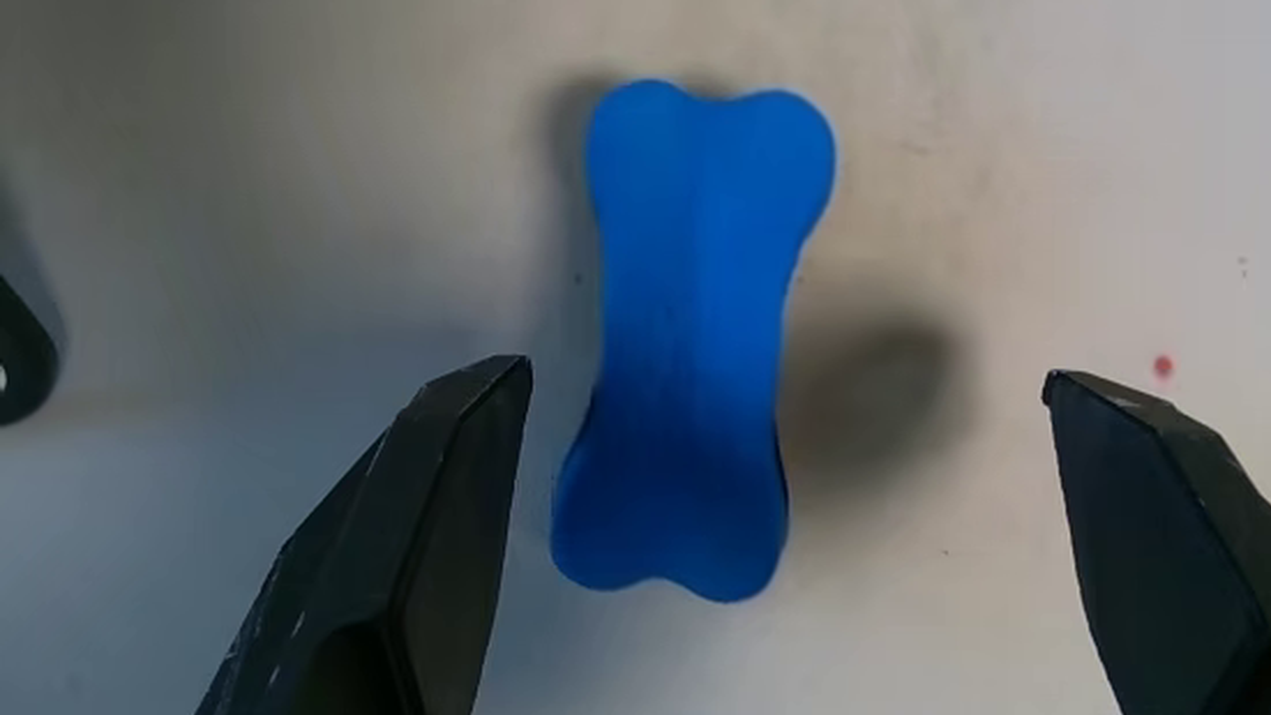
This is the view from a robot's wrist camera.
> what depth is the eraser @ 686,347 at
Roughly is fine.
It's roughly 12 centimeters from the lens.
